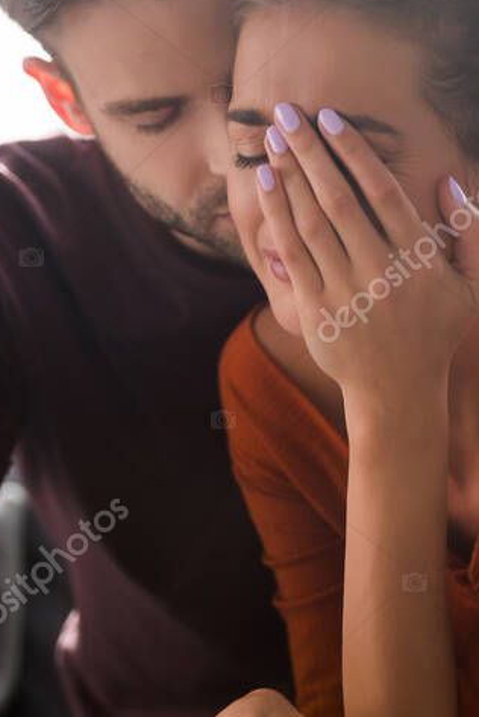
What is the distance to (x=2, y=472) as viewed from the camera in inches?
35.6

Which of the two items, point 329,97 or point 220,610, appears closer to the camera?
point 329,97

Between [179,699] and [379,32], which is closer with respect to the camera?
[379,32]

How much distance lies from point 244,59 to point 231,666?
449 mm

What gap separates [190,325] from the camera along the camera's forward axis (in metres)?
0.93

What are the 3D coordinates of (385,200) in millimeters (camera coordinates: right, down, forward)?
(75, -81, 651)

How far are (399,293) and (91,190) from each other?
37cm

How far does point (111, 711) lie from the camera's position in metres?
0.97

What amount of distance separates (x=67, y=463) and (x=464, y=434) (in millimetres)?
308

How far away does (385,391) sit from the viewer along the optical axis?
0.68 meters

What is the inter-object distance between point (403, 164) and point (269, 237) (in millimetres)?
86

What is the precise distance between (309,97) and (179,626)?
0.43 meters

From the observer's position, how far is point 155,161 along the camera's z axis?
0.85m

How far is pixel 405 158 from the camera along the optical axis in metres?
0.69

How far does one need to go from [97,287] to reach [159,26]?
0.22m

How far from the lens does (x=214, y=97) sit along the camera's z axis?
79cm

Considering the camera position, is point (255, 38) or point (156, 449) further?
point (156, 449)

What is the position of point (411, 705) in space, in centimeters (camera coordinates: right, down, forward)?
(9, 19, 69)

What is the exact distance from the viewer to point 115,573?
94cm

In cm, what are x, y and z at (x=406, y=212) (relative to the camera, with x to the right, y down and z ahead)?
(9, -8, 65)

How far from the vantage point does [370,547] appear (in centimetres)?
69
